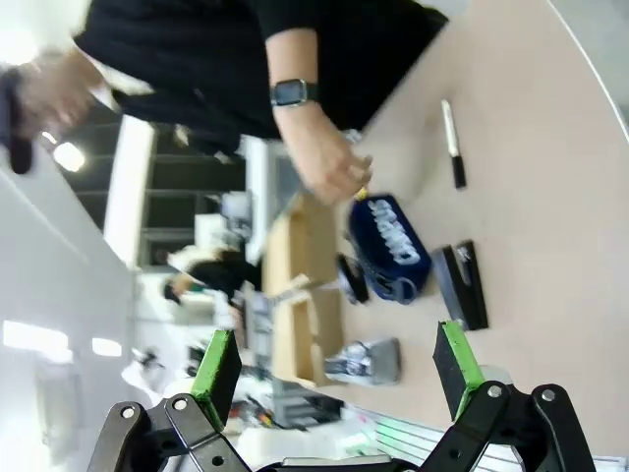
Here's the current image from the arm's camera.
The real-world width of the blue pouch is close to 4 in.
